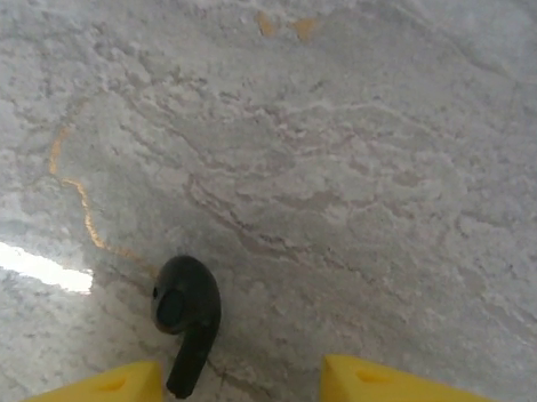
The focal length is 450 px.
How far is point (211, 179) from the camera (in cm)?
9.3
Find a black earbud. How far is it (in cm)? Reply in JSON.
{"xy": [186, 302], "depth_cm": 8.7}
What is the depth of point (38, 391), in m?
0.100
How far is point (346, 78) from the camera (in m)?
0.089
